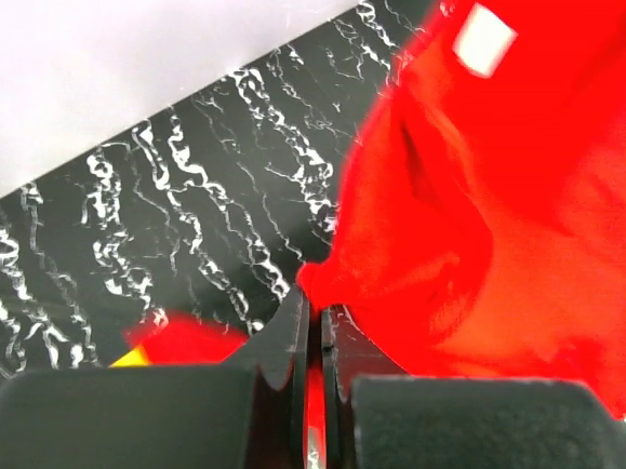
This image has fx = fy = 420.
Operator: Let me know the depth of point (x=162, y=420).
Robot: 3.2 cm
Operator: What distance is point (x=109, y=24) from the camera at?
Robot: 44.7 cm
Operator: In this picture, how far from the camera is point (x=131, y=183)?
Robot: 57.2 cm
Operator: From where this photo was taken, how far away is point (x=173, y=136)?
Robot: 59.0 cm
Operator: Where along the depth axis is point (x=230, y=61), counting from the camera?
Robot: 60.0 cm
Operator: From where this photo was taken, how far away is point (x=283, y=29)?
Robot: 60.5 cm
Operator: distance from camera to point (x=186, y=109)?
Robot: 60.1 cm
